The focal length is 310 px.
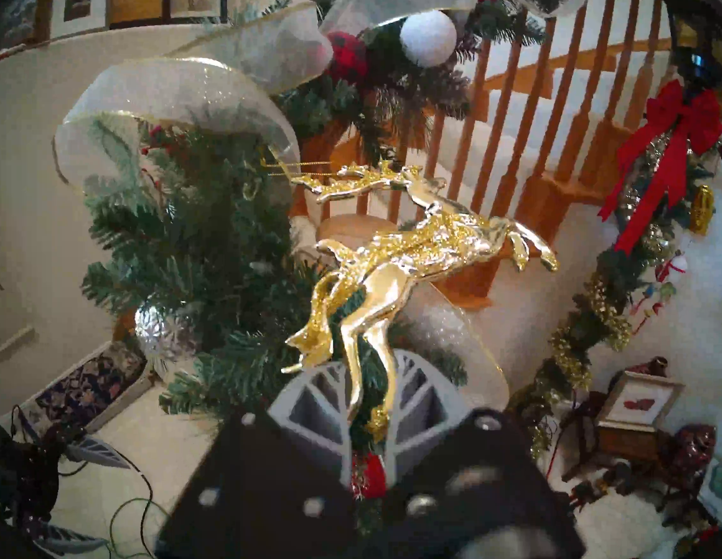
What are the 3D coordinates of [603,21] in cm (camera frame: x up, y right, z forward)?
(65.7, 61.7, 58.1)

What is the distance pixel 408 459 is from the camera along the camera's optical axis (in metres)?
0.071

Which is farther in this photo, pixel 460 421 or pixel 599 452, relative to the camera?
pixel 599 452

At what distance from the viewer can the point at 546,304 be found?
3.278ft

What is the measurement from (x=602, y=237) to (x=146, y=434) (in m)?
1.901

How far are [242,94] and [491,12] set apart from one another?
1.086 feet

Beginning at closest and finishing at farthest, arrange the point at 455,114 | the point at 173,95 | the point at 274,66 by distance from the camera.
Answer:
1. the point at 173,95
2. the point at 274,66
3. the point at 455,114

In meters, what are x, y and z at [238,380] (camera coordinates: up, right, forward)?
(-0.076, -0.092, 0.227)

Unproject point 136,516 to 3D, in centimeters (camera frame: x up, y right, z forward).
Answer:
(-90.6, -85.7, 95.3)

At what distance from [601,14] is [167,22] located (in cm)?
156.4

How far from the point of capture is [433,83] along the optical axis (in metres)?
0.383

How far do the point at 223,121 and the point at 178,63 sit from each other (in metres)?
0.057

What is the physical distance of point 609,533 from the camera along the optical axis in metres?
0.949

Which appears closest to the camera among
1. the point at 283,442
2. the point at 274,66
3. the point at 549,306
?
the point at 283,442

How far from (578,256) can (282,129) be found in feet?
3.199

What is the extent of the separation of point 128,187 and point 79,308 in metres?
1.542

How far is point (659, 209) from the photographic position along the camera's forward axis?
2.004 feet

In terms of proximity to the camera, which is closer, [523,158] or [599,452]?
[523,158]

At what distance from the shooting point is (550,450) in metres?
1.271

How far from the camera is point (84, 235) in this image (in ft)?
3.782

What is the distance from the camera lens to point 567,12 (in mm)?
359

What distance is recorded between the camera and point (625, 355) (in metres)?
1.026
